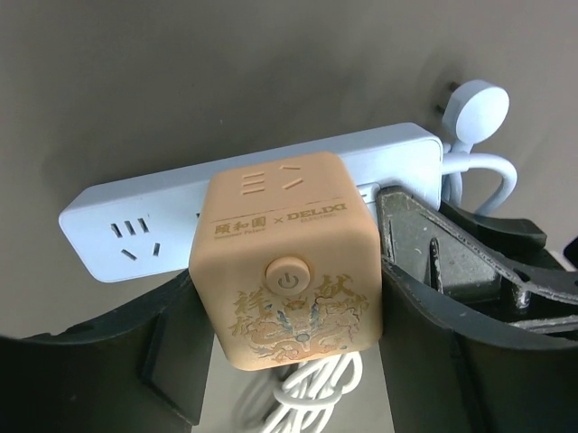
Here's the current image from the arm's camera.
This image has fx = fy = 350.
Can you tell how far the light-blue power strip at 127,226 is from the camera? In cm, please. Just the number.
16.0
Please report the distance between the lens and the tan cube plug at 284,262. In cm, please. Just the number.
9.8
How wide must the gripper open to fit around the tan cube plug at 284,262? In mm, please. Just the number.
55
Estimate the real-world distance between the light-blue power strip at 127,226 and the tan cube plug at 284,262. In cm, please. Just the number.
9.6
